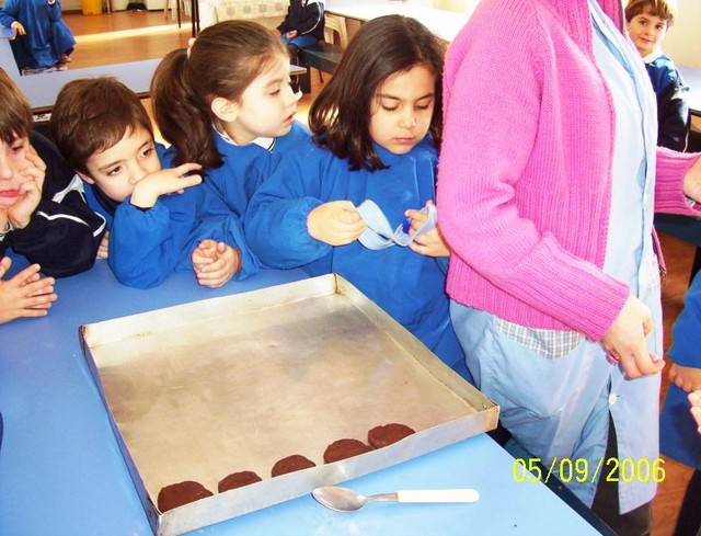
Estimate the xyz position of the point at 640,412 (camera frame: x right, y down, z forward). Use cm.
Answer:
(47, 24, 109)

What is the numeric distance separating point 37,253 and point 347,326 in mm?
612

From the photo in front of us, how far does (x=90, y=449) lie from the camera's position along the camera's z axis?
82 centimetres

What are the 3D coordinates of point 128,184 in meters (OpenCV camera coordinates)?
(-0.44, -0.16, 1.31)

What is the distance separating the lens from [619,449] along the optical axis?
1090mm

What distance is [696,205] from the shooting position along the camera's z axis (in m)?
1.12

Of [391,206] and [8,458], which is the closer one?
[8,458]

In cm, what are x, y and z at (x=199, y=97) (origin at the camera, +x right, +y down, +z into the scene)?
(-31, -36, 139)

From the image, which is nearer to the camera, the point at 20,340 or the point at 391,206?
the point at 20,340

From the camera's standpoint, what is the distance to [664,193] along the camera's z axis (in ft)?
3.67

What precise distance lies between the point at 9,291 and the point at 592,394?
0.97 m

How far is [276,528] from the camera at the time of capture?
2.28 feet

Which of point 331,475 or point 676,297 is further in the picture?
point 676,297

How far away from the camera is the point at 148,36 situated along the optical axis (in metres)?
8.12

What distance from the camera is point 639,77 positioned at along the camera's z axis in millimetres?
907

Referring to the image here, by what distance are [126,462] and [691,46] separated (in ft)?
13.6

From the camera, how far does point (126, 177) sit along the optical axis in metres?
1.31

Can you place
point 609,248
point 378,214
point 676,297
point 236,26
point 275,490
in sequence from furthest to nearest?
point 676,297, point 236,26, point 378,214, point 609,248, point 275,490

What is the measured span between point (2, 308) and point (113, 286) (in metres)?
0.20

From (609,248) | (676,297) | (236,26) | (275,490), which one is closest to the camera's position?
(275,490)

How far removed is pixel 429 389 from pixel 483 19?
18.7 inches

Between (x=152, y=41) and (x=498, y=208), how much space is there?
7887mm

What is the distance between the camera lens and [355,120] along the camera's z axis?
1242mm
